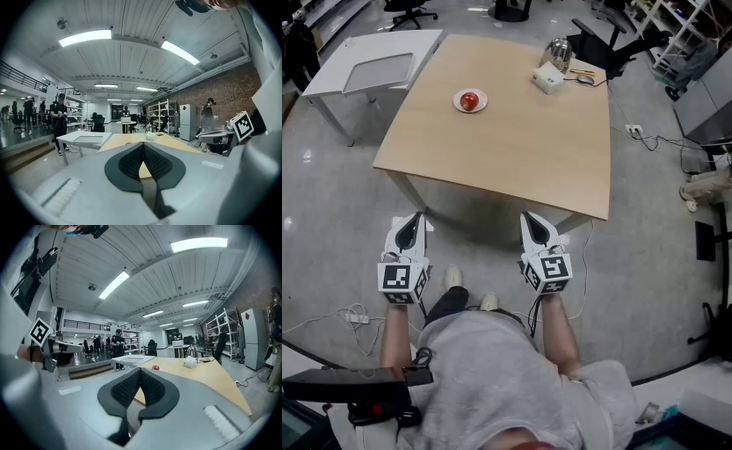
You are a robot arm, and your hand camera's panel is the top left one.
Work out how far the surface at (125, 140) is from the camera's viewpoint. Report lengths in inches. It's roughly 36.2 inches from the lens.
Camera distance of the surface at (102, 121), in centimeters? Estimated at 276.5 centimeters.
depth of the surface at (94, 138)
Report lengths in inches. 31.3 inches, roughly.
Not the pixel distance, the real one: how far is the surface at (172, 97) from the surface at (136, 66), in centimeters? Looks like 298.7 centimeters.
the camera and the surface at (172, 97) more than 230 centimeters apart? Yes.
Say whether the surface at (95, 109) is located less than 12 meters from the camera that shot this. Yes.
